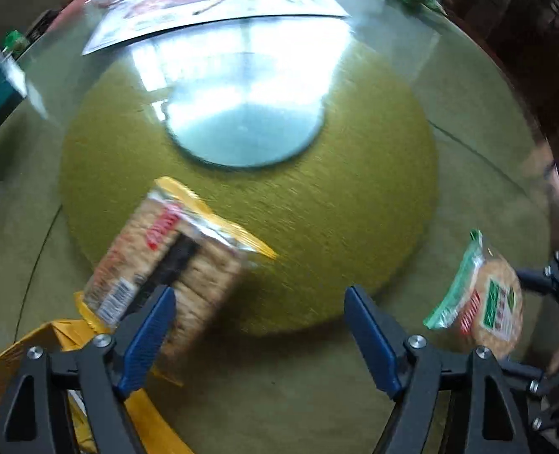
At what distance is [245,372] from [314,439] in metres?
0.08

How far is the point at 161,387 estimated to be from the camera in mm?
143

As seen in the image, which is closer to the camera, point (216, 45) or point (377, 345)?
point (377, 345)

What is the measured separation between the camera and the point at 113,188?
15.6cm

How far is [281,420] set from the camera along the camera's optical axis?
0.481 feet

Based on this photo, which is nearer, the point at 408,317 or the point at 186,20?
the point at 408,317

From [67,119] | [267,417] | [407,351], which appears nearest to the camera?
[407,351]

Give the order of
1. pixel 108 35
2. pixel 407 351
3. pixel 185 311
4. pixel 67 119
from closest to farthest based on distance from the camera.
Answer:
pixel 407 351, pixel 185 311, pixel 67 119, pixel 108 35

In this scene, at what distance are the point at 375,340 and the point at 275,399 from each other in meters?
0.11

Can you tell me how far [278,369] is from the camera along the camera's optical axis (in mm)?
157

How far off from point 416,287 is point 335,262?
79 millimetres

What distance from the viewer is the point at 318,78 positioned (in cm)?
19.6

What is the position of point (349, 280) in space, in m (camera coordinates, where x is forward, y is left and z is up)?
(0.157, -0.044, -0.033)

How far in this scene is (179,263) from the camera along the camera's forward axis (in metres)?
0.12

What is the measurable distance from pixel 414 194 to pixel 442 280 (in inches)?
2.99

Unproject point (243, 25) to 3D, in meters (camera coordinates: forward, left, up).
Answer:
(0.208, 0.033, 0.210)

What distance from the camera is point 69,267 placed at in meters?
0.15

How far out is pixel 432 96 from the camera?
22.7 centimetres

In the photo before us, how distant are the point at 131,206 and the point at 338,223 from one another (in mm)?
139

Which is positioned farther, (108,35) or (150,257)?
(108,35)

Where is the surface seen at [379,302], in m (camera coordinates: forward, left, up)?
(0.174, -0.074, -0.055)

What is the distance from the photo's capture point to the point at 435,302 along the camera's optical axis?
0.581ft

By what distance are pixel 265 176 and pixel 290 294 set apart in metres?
0.08
